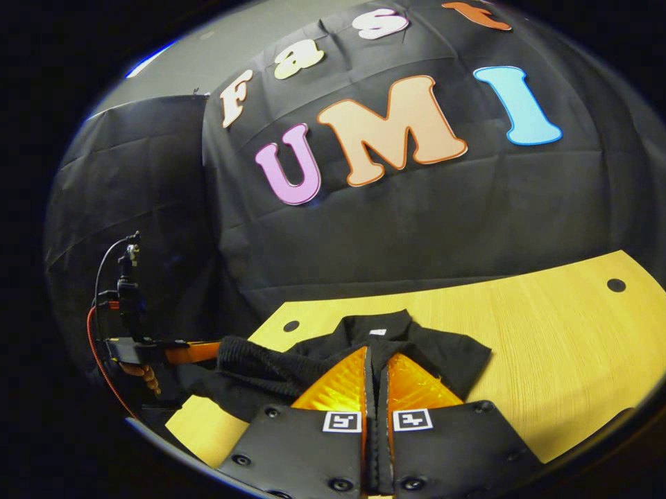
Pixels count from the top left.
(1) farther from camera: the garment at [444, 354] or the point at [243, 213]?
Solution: point at [243, 213]
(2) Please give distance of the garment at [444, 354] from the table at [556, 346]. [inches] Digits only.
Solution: 7.9
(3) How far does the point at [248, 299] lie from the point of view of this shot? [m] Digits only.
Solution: 1.167
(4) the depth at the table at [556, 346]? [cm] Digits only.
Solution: 19.3
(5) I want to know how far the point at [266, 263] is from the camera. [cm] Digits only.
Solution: 100.7
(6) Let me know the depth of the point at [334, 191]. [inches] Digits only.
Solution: 28.2
